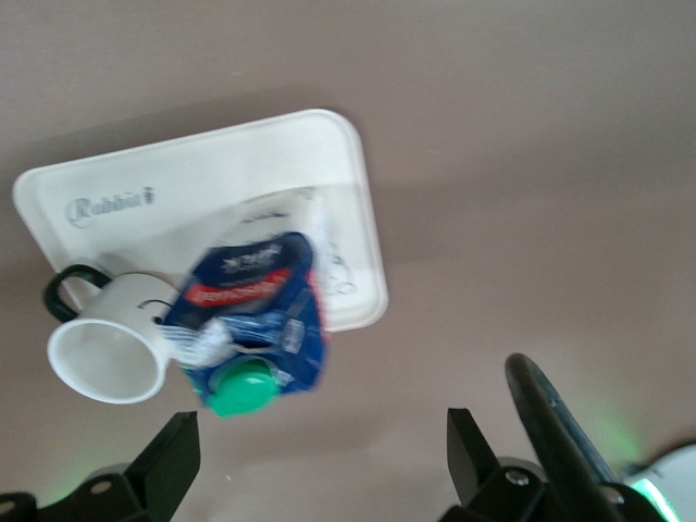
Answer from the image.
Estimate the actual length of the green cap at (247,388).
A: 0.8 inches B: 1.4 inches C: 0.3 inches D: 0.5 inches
B
